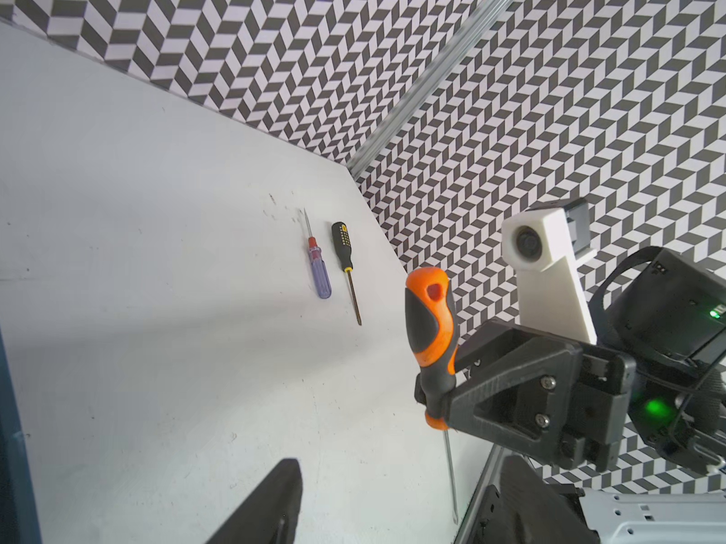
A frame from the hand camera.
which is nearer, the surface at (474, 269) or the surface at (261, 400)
The surface at (261, 400).
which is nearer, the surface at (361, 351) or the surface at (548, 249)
The surface at (548, 249).
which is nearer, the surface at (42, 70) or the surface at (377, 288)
The surface at (42, 70).
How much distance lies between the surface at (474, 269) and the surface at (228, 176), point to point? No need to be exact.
544 millimeters.
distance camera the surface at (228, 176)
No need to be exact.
482 millimeters.
